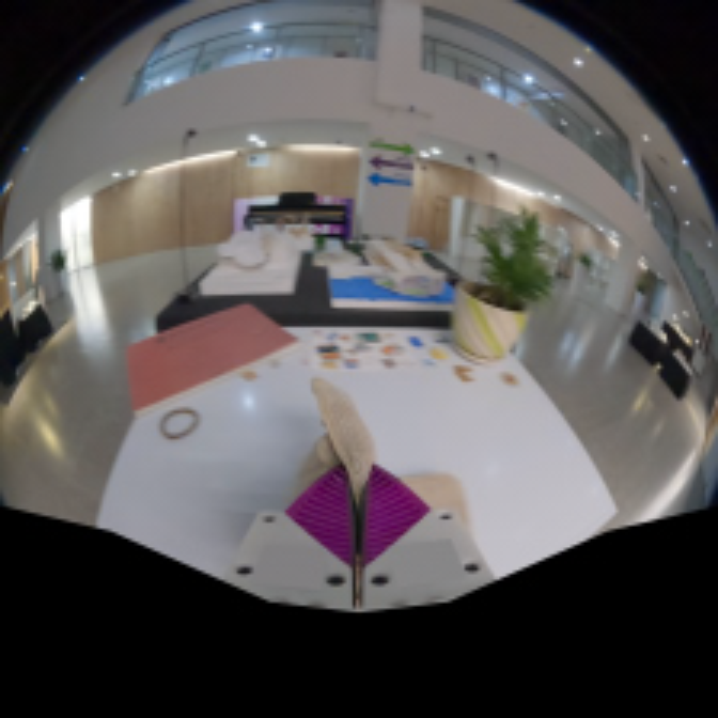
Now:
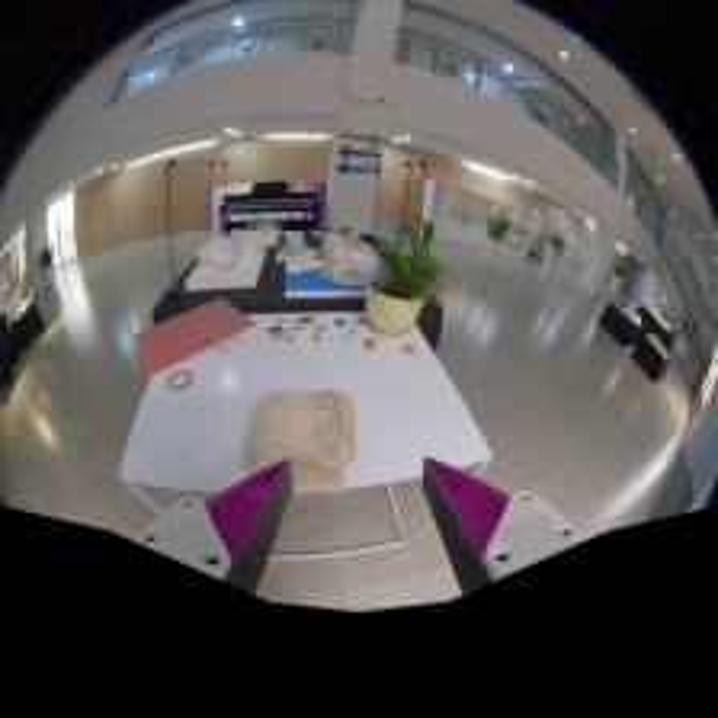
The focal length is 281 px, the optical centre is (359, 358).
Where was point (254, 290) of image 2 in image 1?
[290, 296]
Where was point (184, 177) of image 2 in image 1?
[206, 188]
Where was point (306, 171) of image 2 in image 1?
[332, 185]
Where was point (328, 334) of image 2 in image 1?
[405, 358]
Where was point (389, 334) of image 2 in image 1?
[486, 360]
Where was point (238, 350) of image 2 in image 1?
[273, 378]
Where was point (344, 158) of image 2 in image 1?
[375, 168]
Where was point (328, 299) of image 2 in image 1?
[389, 312]
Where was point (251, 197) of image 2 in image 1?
[277, 207]
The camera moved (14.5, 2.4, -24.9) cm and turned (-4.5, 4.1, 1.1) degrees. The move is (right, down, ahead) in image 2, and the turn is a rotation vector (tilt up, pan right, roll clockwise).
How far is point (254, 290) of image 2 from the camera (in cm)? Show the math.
Match in image 1: (290, 296)
Lens distortion: too large to triangulate
Depth by eye ≈ 107.7 cm
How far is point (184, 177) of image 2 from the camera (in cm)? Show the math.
Match in image 1: (206, 188)
Lens distortion: too large to triangulate
Depth by eye ≈ 394.0 cm
